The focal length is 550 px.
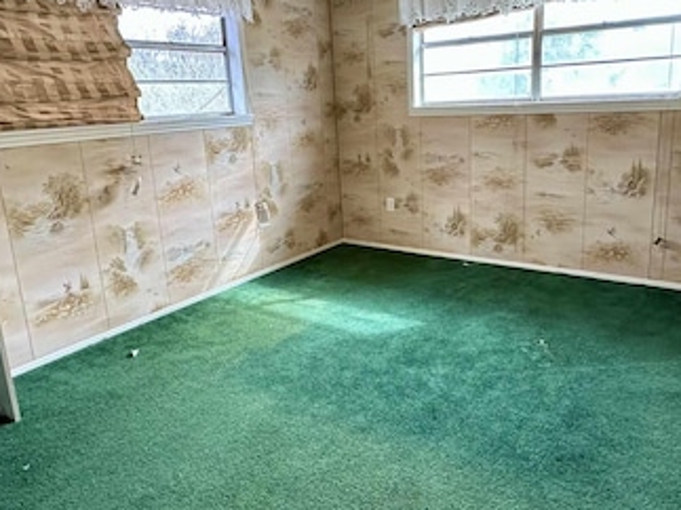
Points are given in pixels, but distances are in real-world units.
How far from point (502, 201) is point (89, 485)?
2.98 meters

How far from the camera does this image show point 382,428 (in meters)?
2.19

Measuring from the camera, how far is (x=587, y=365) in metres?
2.53

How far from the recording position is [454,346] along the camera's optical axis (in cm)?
280

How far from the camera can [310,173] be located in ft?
14.4

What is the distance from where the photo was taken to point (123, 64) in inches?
119

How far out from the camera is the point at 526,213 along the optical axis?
3.78 m

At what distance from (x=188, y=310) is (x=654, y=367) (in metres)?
2.57

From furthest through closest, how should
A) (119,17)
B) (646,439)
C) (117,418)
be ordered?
(119,17) > (117,418) > (646,439)

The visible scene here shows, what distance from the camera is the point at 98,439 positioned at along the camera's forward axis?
225 centimetres

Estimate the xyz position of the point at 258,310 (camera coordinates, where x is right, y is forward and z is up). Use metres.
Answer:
(-0.49, 3.43, -0.33)

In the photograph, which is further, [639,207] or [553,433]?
[639,207]

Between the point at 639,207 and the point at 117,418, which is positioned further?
the point at 639,207

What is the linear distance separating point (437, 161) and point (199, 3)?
1.96 m

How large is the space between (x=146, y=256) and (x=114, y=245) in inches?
8.4

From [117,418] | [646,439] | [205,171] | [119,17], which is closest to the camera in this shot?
[646,439]

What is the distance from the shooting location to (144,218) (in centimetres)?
327

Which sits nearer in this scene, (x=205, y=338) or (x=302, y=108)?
(x=205, y=338)

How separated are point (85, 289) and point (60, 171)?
0.64m

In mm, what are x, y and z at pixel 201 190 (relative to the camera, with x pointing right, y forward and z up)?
(-885, 3564, 427)

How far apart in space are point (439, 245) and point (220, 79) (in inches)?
79.6

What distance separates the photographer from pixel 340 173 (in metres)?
4.68

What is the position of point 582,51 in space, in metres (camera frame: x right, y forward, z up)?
(1.53, 3.34, 1.29)
